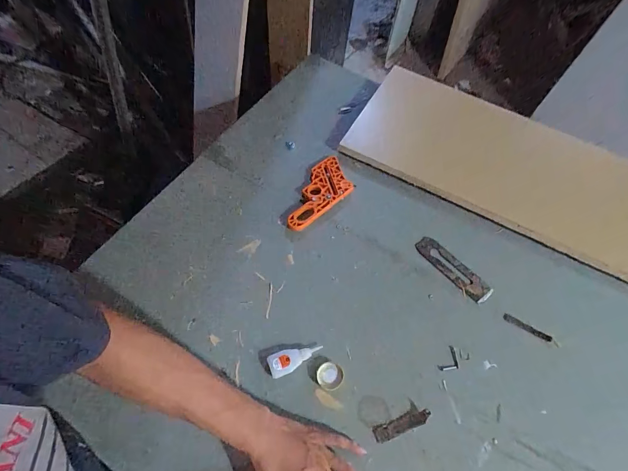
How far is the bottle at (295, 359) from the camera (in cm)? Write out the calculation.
Edges: (269, 368), (322, 347)
Physical span parallel to the image plane ~ 8.7 cm
Apparent span = sqrt((322 - 269)**2 + (368 - 347)**2) = 57 px
Focal length ~ 340 px
Depth = focal length * physical span / apparent span = 340 * 8.7 / 57 = 51.9 cm
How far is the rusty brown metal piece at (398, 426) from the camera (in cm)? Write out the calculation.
Edges: (374, 437), (429, 411)
Physical span parallel to the image plane ~ 8.5 cm
Apparent span = sqrt((429 - 374)**2 + (437 - 411)**2) = 61 px
Depth = focal length * physical span / apparent span = 340 * 8.5 / 61 = 47.4 cm
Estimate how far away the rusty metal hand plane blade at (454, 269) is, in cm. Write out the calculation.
Edges: (420, 239), (487, 299)
Physical span parallel to the image plane ~ 16.0 cm
Apparent span = sqrt((487 - 420)**2 + (299 - 239)**2) = 90 px
Depth = focal length * physical span / apparent span = 340 * 16.0 / 90 = 60.4 cm
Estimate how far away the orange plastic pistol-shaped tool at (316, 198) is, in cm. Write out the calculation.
Edges: (286, 226), (347, 179)
Physical span parallel to the image plane ~ 14.9 cm
Apparent span = sqrt((347 - 286)**2 + (226 - 179)**2) = 77 px
Depth = focal length * physical span / apparent span = 340 * 14.9 / 77 = 65.8 cm
